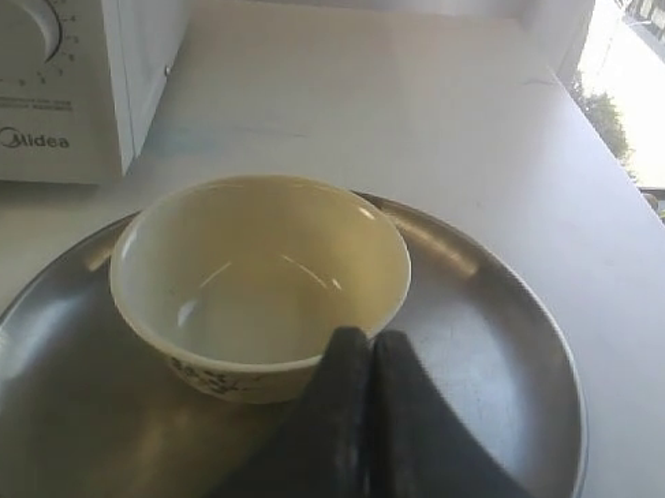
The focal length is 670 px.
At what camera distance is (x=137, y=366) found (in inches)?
12.43

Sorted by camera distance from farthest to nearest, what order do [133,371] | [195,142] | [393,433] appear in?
[195,142] > [133,371] > [393,433]

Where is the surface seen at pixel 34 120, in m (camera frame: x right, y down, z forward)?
(-0.154, -0.067, 0.358)

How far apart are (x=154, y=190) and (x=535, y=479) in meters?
0.282

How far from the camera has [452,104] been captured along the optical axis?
55.9 cm

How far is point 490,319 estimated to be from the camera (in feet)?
1.144

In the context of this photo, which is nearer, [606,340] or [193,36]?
[606,340]

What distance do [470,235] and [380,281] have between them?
0.114 meters

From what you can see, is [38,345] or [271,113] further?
[271,113]

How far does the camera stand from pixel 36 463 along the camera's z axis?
0.901 feet

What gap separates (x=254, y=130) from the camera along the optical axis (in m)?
0.503

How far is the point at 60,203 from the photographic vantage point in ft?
1.361

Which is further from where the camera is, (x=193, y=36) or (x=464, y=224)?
(x=193, y=36)

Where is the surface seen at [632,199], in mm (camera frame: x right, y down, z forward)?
(209, -34, 458)

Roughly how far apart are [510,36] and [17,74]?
0.519 m

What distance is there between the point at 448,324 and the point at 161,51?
0.976ft

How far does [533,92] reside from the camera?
58.9 centimetres

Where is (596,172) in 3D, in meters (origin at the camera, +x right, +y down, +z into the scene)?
(0.194, -0.056, 0.483)

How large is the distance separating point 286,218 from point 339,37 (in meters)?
0.371

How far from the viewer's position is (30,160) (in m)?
0.375

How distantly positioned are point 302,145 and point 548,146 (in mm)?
191

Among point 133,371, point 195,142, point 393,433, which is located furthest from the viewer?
point 195,142

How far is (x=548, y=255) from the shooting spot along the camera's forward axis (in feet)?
1.321
